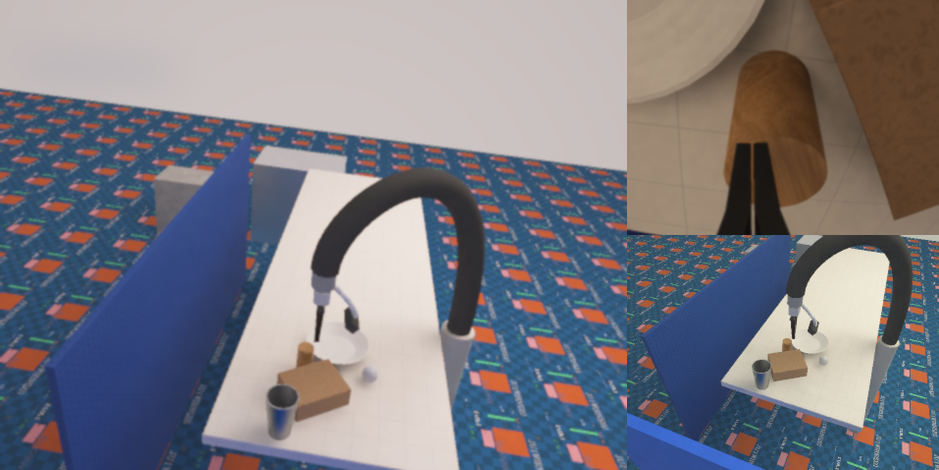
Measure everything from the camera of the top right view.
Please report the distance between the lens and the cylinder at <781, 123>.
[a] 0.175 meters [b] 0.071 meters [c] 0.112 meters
c
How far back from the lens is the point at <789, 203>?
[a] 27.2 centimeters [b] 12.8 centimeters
b
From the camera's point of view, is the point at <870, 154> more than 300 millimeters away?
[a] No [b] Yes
a
